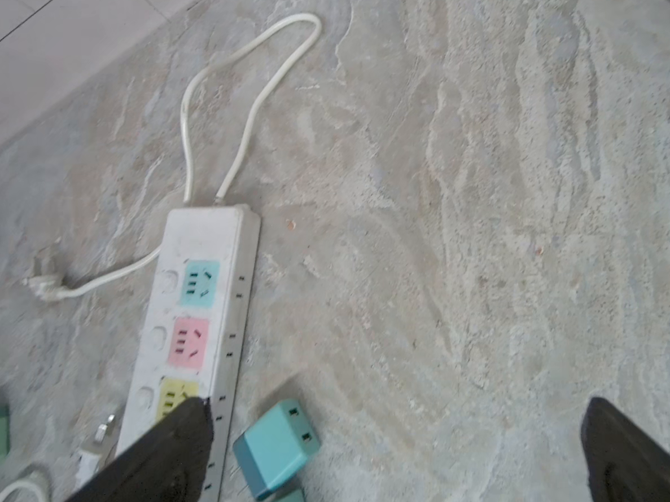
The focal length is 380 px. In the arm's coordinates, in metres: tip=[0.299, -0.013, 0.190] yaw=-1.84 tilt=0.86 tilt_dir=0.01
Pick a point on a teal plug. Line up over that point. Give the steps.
Teal plug: pixel (276, 446)
Going straight down, the gripper lands at: (475, 372)
Gap right in the picture ≈ -0.134 m
Gap up in the picture ≈ -0.045 m
Picture right, in the arm's axes = (cos(yaw), sin(yaw)) = (cos(-1.84), sin(-1.84)) = (-0.266, -0.964)
Picture up, in the arm's axes = (-sin(yaw), cos(yaw)) = (0.964, -0.266)
Move = gap right × picture right + gap up × picture up = -0.134 × (-0.266, -0.964) + (-0.045) × (0.964, -0.266) = (-0.008, 0.141) m
Goal = tip + move = (0.299, -0.013) + (-0.008, 0.141) = (0.291, 0.128) m
Length of the move = √((-0.008)² + 0.141²) = 0.141 m
Lined up to begin with (within 0.02 m)? 0.141 ≥ 0.02, so no
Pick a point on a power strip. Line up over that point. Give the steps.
Power strip: pixel (197, 307)
Going straight down, the gripper lands at: (475, 372)
Gap right in the picture ≈ -0.217 m
Gap up in the picture ≈ 0.042 m
Picture right, in the arm's axes = (cos(yaw), sin(yaw)) = (cos(-1.84), sin(-1.84)) = (-0.266, -0.964)
Picture up, in the arm's axes = (-sin(yaw), cos(yaw)) = (0.964, -0.266)
Move = gap right × picture right + gap up × picture up = -0.217 × (-0.266, -0.964) + 0.042 × (0.964, -0.266) = (0.098, 0.198) m
Goal = tip + move = (0.299, -0.013) + (0.098, 0.198) = (0.397, 0.185) m
Length of the move = √(0.098² + 0.198²) = 0.221 m
Lined up to begin with (within 0.02 m)? 0.221 ≥ 0.02, so no
